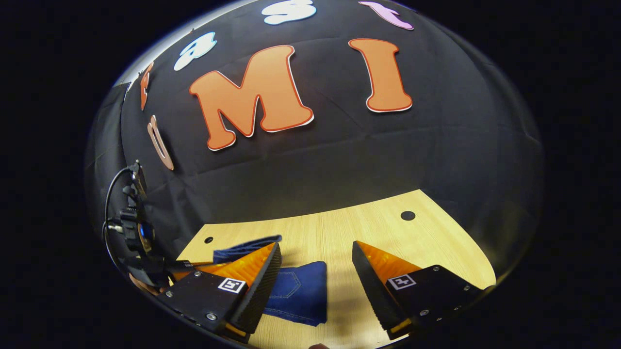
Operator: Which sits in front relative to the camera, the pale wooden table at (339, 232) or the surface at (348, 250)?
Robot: surface at (348, 250)
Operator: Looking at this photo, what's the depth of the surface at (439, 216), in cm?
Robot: 38.1
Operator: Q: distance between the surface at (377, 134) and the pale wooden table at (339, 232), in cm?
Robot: 36.3
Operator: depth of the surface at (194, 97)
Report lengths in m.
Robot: 0.324
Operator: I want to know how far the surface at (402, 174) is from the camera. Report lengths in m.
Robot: 0.492
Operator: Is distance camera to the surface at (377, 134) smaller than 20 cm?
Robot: no
